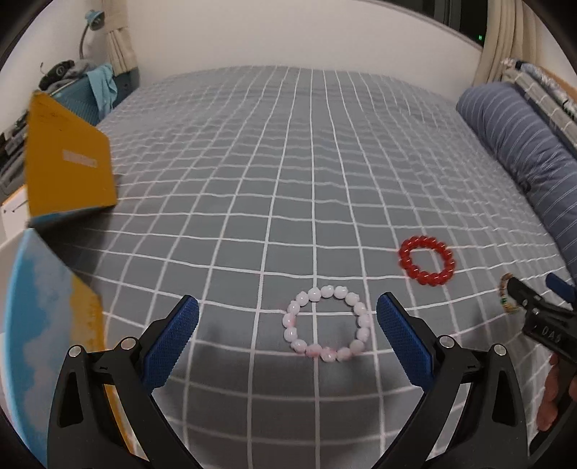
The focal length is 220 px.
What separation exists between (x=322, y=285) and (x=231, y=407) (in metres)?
0.131

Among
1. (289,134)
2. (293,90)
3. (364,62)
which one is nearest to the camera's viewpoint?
(289,134)

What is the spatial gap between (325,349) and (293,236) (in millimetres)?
121

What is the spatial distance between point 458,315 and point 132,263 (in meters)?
0.350

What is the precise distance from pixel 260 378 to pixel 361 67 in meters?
1.037

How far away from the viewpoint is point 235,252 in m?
0.217

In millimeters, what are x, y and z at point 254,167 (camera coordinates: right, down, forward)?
(-50, -105, 324)

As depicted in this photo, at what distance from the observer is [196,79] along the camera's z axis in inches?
25.61

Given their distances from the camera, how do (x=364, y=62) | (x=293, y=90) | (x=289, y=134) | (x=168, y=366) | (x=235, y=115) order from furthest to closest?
(x=364, y=62) → (x=293, y=90) → (x=235, y=115) → (x=289, y=134) → (x=168, y=366)

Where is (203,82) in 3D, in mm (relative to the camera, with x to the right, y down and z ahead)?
(-309, -574, 632)

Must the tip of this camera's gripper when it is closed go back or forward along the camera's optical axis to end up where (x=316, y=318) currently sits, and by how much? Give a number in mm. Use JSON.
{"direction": "forward", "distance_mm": 45}

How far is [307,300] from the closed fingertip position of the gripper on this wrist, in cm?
5.9

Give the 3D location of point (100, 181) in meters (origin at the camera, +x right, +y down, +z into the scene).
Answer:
(-0.259, -0.077, 0.218)

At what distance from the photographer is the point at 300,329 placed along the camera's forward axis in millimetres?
169

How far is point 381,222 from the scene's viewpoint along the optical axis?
0.844 feet

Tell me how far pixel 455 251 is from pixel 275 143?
1.125 feet

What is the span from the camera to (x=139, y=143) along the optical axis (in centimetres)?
40.9

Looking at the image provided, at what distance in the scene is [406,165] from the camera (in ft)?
1.191

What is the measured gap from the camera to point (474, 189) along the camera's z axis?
1.108ft

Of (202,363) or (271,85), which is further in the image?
(271,85)

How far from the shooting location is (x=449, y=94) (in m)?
0.671

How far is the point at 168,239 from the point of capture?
22.4cm

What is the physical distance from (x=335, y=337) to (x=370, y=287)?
0.061 meters

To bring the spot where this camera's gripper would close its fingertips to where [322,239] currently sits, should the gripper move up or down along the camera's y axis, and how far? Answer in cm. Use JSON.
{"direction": "up", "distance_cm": 3.2}

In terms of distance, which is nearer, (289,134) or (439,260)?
(439,260)

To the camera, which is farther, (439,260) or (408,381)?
(439,260)

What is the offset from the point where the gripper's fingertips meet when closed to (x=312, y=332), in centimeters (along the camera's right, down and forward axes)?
(2.1, 4.2, 3.6)
